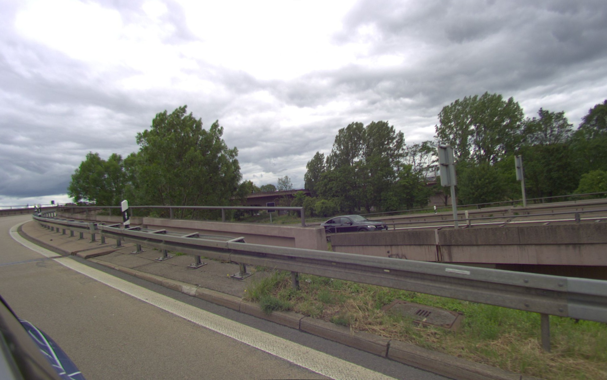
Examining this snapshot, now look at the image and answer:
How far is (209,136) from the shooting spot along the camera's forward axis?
1567cm

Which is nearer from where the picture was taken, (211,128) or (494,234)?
(494,234)

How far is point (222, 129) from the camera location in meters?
16.0

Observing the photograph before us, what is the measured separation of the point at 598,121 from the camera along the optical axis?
163ft

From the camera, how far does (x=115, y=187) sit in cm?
2719

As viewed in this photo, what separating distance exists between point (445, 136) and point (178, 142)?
64594 mm

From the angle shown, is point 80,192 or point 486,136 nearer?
point 80,192

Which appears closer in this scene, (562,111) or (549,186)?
(549,186)

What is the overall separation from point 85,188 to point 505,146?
66.7 meters

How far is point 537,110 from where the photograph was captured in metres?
56.0

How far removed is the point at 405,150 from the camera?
74887 mm

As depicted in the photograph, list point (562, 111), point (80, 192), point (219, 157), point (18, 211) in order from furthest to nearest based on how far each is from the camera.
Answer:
point (562, 111)
point (18, 211)
point (80, 192)
point (219, 157)

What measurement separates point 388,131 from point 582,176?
3818cm

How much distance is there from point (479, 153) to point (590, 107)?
17569mm

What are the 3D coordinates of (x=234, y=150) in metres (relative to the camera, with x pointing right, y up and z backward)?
(-3.31, 1.88, -16.09)

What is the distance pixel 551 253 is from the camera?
963cm

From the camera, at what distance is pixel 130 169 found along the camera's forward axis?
91.7 feet

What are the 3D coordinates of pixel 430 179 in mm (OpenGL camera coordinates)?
(30843, 2232, -74027)

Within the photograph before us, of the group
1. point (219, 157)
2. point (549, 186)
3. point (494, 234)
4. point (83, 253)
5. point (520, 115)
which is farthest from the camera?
point (520, 115)

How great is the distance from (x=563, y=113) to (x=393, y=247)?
199 feet

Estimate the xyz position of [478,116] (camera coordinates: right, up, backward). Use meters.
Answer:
(34.17, 13.33, -60.02)

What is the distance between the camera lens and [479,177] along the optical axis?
163ft

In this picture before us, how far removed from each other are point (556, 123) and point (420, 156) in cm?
2570
